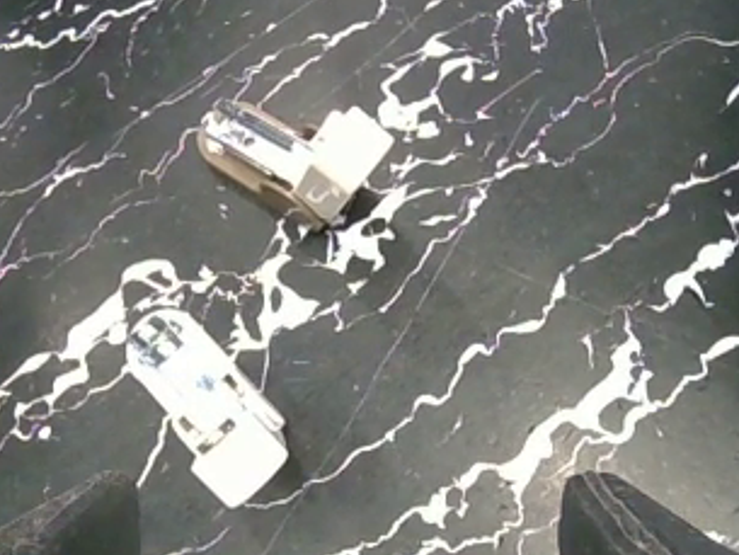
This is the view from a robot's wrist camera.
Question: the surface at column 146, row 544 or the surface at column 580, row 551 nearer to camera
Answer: surface at column 580, row 551

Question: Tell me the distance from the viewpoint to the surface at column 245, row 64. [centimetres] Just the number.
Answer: 37.7

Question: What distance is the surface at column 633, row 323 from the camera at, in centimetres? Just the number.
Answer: 30.9

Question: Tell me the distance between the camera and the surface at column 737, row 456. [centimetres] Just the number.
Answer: 28.7

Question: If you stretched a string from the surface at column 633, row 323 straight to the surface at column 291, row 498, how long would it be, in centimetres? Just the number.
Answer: 12.6

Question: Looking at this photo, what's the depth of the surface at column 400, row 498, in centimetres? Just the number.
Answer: 30.3

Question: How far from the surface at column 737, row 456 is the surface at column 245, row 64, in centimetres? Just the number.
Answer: 22.9

